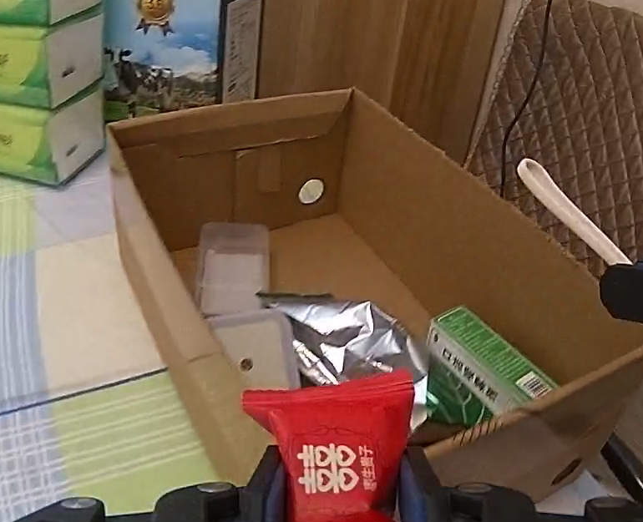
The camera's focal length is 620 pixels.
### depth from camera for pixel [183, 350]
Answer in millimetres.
328 mm, roughly.

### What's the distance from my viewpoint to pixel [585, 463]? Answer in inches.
Pixel [585, 463] sits about 13.7 in away.

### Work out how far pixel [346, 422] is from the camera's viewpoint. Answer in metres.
It's 0.143 m away.

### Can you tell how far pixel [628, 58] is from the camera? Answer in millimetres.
I'd estimate 714 mm.

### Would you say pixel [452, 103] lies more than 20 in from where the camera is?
yes

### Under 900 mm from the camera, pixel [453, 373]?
yes

